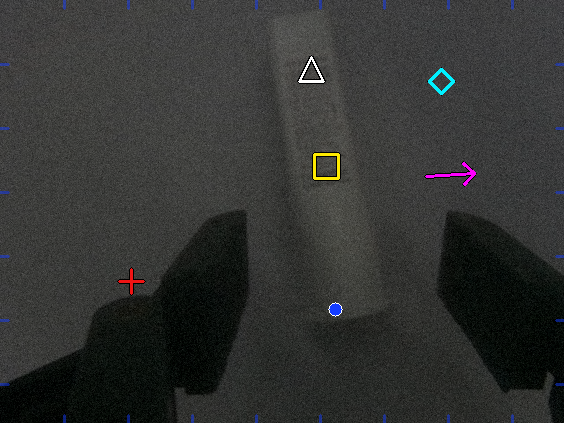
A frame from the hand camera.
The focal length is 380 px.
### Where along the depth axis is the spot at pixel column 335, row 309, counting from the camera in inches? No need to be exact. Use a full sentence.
Along the camera's viewing axis, the spot at pixel column 335, row 309 is 4 in out.

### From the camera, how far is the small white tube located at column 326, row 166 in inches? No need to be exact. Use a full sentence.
Seen from the camera, the small white tube located at column 326, row 166 lies at a depth of 4 in.

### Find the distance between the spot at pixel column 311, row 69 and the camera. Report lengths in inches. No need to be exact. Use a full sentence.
The camera sees the spot at pixel column 311, row 69 at a depth of 4 in.

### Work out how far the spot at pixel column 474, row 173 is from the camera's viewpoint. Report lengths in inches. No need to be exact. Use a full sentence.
The camera depth at the spot at pixel column 474, row 173 is 5 in.

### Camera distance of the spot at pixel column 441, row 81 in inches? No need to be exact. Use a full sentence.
In camera coordinates, the spot at pixel column 441, row 81 has a depth of 5 in.

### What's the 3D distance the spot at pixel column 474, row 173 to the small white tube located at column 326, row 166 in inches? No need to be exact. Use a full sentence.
The distance from the spot at pixel column 474, row 173 to the small white tube located at column 326, row 166 is 2 in.

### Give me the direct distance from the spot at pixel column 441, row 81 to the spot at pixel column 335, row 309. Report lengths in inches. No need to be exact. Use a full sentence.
As the crow flies, the spot at pixel column 441, row 81 to the spot at pixel column 335, row 309 is 3 in.

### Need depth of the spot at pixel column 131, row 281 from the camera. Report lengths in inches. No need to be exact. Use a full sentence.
Relative to the camera, the spot at pixel column 131, row 281 sits at a depth of 5 in.

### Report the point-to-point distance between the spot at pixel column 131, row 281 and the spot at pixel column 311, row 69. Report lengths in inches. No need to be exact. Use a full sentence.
The spot at pixel column 131, row 281 and the spot at pixel column 311, row 69 sit about 3 in from each other.

